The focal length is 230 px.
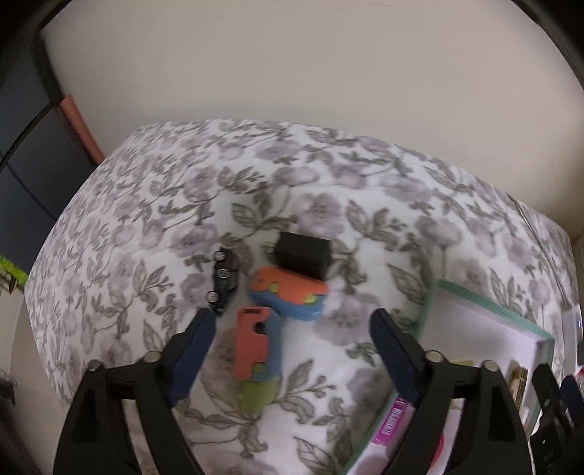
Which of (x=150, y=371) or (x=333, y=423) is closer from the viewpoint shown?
(x=150, y=371)

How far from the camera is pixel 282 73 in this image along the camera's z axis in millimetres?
320

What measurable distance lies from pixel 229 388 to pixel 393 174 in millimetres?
342

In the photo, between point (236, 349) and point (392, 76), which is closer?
point (236, 349)

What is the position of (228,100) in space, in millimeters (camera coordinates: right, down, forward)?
(-143, -344, 414)

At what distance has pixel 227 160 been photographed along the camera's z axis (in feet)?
1.154

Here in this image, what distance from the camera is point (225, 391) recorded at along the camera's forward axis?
0.182 meters

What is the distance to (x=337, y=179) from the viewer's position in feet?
0.975

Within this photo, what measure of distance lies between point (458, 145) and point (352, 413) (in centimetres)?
41.7

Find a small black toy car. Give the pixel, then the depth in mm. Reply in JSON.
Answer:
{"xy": [223, 279], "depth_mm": 211}

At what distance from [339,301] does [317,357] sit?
0.195ft

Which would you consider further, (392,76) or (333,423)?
(392,76)

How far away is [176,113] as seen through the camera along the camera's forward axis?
503 mm

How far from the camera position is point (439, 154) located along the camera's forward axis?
30.2cm

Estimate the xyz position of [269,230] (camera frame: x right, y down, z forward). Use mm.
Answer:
(-26, -25, 267)

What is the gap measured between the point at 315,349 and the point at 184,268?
0.181m

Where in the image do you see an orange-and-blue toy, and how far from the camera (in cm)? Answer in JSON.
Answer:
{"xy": [288, 294], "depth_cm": 20.6}

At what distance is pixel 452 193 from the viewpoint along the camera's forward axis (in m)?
0.267

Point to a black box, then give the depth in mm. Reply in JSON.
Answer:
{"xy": [301, 254], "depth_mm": 203}

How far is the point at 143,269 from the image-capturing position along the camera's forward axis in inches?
10.29
